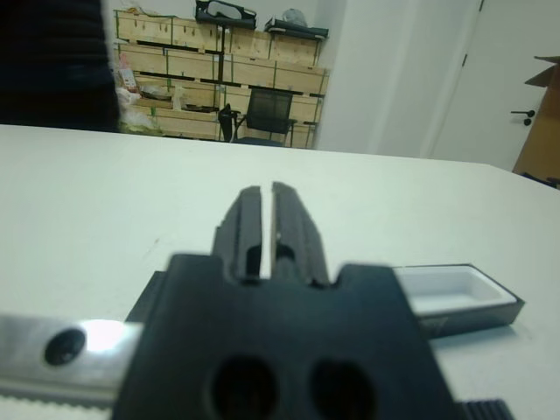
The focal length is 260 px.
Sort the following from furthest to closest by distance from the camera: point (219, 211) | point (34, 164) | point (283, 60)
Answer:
point (283, 60)
point (34, 164)
point (219, 211)

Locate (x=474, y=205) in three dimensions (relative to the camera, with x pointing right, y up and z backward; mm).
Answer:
(350, 10, -427)

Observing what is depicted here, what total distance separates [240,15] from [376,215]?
2.42 m

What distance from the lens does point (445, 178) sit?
0.58m

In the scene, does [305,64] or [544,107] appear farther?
[305,64]

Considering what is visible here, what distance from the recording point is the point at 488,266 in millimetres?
255

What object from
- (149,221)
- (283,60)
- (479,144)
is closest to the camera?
(149,221)

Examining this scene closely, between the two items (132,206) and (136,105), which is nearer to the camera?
(132,206)

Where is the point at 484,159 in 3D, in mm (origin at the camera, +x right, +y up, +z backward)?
(1677, 394, -1953)

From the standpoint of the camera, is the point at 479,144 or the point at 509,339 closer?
the point at 509,339

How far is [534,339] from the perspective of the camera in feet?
0.57

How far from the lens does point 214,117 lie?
7.533ft

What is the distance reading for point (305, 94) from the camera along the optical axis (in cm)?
233.4

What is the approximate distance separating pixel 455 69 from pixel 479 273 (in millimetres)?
2790

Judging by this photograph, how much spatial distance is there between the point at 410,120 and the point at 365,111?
44.1 centimetres

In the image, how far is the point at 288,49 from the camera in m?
2.35

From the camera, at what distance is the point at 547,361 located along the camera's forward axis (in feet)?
0.51

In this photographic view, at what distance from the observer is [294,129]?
2436 millimetres

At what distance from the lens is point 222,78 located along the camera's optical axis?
2.27 m

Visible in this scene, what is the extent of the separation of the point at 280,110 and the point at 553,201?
190.8 centimetres

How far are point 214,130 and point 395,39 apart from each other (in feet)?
5.50

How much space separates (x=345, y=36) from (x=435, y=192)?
7.084ft

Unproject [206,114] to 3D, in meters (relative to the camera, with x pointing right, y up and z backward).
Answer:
(-0.522, 0.866, -2.301)
